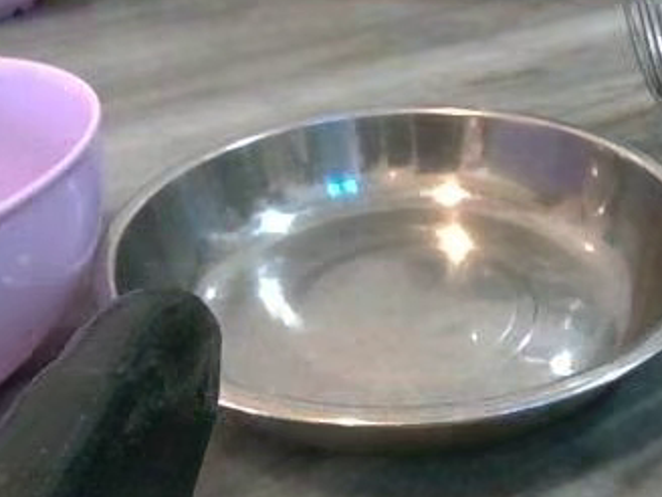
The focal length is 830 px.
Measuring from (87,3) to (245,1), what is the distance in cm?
10.8

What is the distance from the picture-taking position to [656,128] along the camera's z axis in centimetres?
32.7

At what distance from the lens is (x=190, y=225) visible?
0.793 feet

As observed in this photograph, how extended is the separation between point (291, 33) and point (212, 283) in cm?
28.2

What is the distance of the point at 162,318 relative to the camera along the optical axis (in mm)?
89

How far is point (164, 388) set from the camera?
0.269ft

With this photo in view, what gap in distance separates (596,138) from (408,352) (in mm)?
93

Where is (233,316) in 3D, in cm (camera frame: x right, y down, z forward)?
(-2.6, 1.8, 22.6)

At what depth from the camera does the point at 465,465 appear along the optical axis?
0.180m

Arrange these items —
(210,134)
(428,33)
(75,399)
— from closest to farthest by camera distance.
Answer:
(75,399) → (210,134) → (428,33)

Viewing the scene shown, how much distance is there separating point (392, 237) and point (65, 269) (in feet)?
0.336

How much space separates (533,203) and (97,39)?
0.331 metres

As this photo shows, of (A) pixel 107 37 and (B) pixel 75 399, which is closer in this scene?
(B) pixel 75 399

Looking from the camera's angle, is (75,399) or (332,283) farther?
(332,283)

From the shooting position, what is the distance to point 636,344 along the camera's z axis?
0.165 metres

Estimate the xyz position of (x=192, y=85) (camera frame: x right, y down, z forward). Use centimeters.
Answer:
(-6.6, -7.9, 41.8)

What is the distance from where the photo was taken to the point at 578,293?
0.735 ft

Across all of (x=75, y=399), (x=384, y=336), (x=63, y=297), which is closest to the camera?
(x=75, y=399)

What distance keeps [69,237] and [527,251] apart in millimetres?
129

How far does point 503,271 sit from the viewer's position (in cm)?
24.1

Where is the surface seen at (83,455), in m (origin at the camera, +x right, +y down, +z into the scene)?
(-0.019, 0.016, 0.067)

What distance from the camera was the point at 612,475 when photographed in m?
0.173

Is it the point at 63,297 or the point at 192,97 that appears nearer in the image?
the point at 63,297
